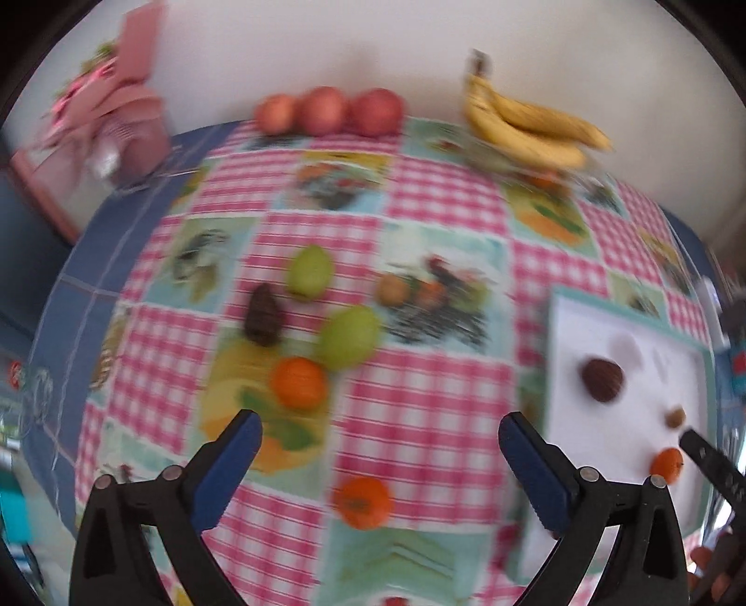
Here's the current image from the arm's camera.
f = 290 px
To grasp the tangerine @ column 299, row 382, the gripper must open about 4 centimeters.
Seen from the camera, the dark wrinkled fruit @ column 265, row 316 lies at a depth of 19 centimeters.
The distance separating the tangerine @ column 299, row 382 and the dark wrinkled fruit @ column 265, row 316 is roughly 5 centimeters.
